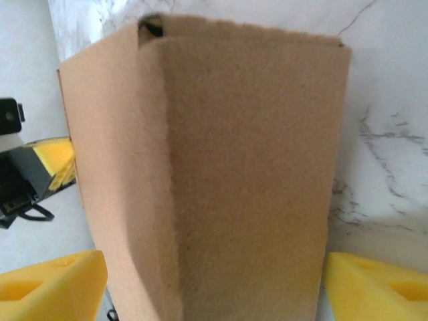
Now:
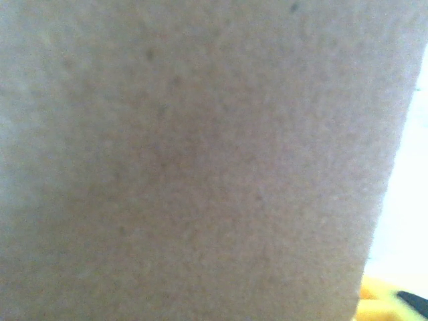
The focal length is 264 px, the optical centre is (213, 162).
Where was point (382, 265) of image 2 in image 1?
out of view
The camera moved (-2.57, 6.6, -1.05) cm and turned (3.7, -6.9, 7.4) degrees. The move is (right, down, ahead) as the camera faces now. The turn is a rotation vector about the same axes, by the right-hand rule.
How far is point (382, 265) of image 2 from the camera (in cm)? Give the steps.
In image 1: out of view, so can't triangulate
Depth ≈ 14.0 cm
